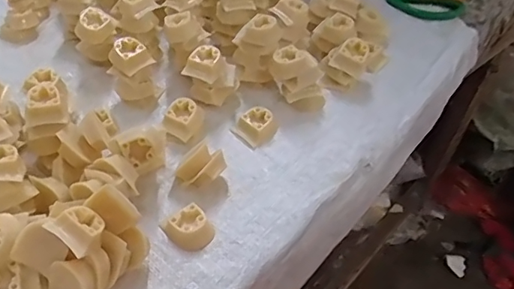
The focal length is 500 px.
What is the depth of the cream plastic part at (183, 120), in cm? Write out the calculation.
Edges: (192, 99), (171, 134)
Physical size: about 4.3 cm
Apparent size = sqrt((192 - 171)^2 + (134 - 99)^2) = 41 px
Depth = focal length * physical size / apparent size = 500 * 4.3 / 41 = 52.4 cm
